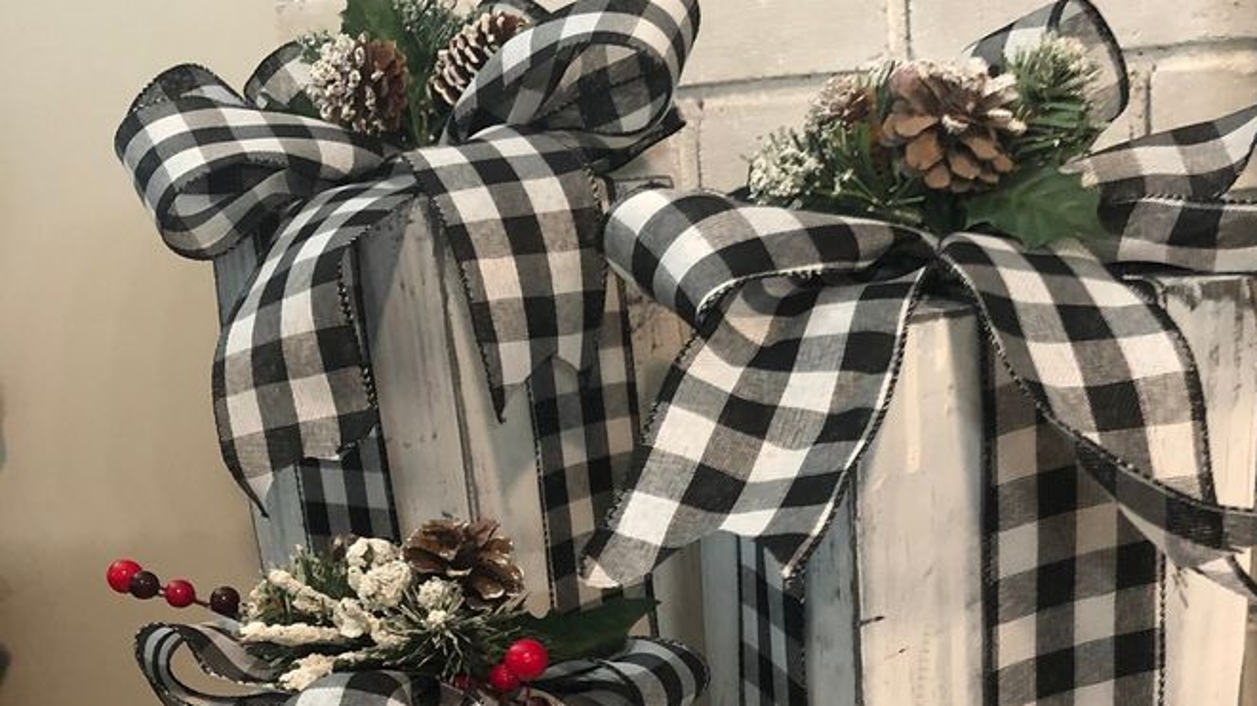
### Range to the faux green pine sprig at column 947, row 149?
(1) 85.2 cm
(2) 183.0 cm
(1) 85.2 cm

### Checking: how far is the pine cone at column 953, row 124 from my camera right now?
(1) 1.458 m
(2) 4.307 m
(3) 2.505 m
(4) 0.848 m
(4) 0.848 m

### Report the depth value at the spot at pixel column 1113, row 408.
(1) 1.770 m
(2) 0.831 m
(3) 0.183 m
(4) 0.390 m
(2) 0.831 m

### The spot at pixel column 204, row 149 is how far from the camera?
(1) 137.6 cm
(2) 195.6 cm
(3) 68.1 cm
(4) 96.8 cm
(4) 96.8 cm

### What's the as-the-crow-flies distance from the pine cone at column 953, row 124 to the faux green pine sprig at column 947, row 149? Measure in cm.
0.9 cm

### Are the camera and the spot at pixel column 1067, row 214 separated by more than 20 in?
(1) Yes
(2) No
(1) Yes

